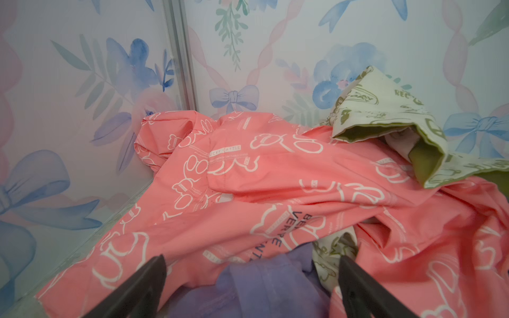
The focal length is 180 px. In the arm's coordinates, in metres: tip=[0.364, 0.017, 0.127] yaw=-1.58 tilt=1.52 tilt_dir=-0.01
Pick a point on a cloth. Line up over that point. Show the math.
Cloth: pixel (264, 288)
Spot straight below the gripper: (249, 296)
Error right in the image ≈ 0.010 m
Error up in the image ≈ 0.003 m
Image right, in the arm's axes = (cos(yaw), sin(yaw)) = (cos(-1.58), sin(-1.58)) = (-0.009, -1.000)
Image up, in the arm's axes = (-sin(yaw), cos(yaw)) = (1.000, -0.009)
Move = error right × image right + error up × image up = 0.010 × (-0.009, -1.000) + 0.003 × (1.000, -0.009) = (0.003, -0.010) m
Goal = tip + move = (0.364, 0.017) + (0.003, -0.010) = (0.367, 0.007) m
Distance to move = √(0.003² + (-0.010)²) = 0.010 m
Lined up to begin with (within 0.02 m)? 0.010 < 0.02, so yes
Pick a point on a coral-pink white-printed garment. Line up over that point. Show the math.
Coral-pink white-printed garment: pixel (257, 186)
Spot straight below the gripper: (249, 296)
Error right in the image ≈ 0.008 m
Error up in the image ≈ 0.074 m
Image right, in the arm's axes = (cos(yaw), sin(yaw)) = (cos(-1.58), sin(-1.58)) = (-0.009, -1.000)
Image up, in the arm's axes = (-sin(yaw), cos(yaw)) = (1.000, -0.009)
Move = error right × image right + error up × image up = 0.008 × (-0.009, -1.000) + 0.074 × (1.000, -0.009) = (0.074, -0.009) m
Goal = tip + move = (0.364, 0.017) + (0.074, -0.009) = (0.438, 0.008) m
Distance to move = √(0.074² + (-0.009)²) = 0.075 m
Lined up to begin with (within 0.02 m)? 0.075 ≥ 0.02, so no
